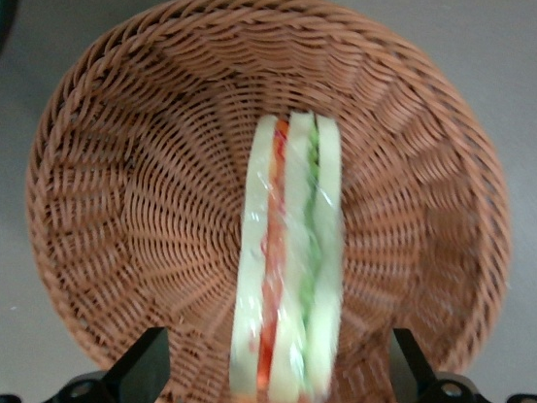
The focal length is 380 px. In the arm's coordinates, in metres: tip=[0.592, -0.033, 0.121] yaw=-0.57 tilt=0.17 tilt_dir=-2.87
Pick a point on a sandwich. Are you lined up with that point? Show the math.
Sandwich: at (288, 266)
Where the gripper would land: (284, 328)
Error right in the image ≈ 0.000 m
Error up in the image ≈ 0.022 m
Image right, in the arm's axes = (cos(yaw), sin(yaw)) = (cos(-0.57), sin(-0.57)) = (0.842, -0.540)
Image up, in the arm's axes = (-sin(yaw), cos(yaw)) = (0.540, 0.842)
Move = error right · image right + error up · image up = 0.000 · (0.842, -0.540) + 0.022 · (0.540, 0.842) = (0.012, 0.019) m
Target = tip + move = (0.592, -0.033) + (0.012, 0.019) = (0.604, -0.014) m
Distance to move = √(0.012² + 0.019²) = 0.022 m
Lined up (within 0.02 m)? 0.022 ≥ 0.02, so no
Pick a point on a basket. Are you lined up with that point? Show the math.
Basket: at (124, 169)
Where the gripper would land: (284, 328)
Error right in the image ≈ -0.132 m
Error up in the image ≈ 0.052 m
Image right, in the arm's axes = (cos(yaw), sin(yaw)) = (cos(-0.57), sin(-0.57)) = (0.842, -0.540)
Image up, in the arm's axes = (-sin(yaw), cos(yaw)) = (0.540, 0.842)
Move = error right · image right + error up · image up = -0.132 · (0.842, -0.540) + 0.052 · (0.540, 0.842) = (-0.083, 0.115) m
Target = tip + move = (0.592, -0.033) + (-0.083, 0.115) = (0.509, 0.082) m
Distance to move = √((-0.083)² + 0.115²) = 0.142 m
Lined up (within 0.02 m)? 0.142 ≥ 0.02, so no
